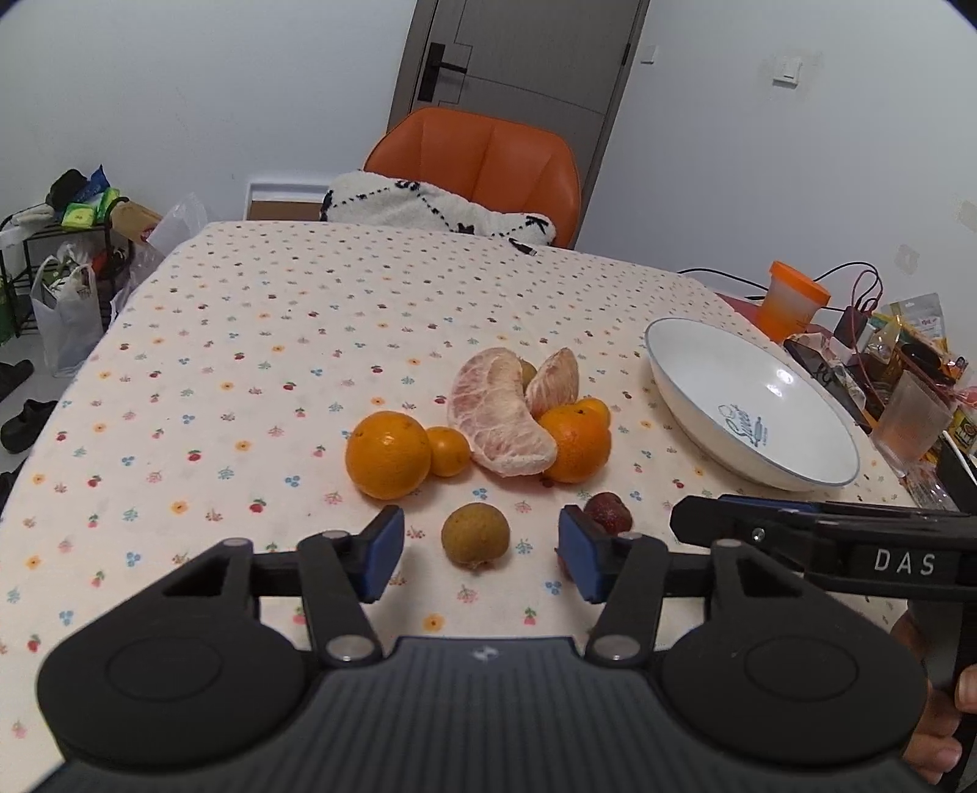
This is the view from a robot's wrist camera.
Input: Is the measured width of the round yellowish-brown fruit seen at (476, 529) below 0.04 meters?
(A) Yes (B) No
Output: (A) Yes
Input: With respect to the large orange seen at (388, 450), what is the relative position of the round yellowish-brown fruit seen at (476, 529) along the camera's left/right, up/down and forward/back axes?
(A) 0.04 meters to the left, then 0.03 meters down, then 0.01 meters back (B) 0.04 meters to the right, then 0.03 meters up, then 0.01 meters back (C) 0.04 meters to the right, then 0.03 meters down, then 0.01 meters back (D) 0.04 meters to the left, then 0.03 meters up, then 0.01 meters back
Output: (C) 0.04 meters to the right, then 0.03 meters down, then 0.01 meters back
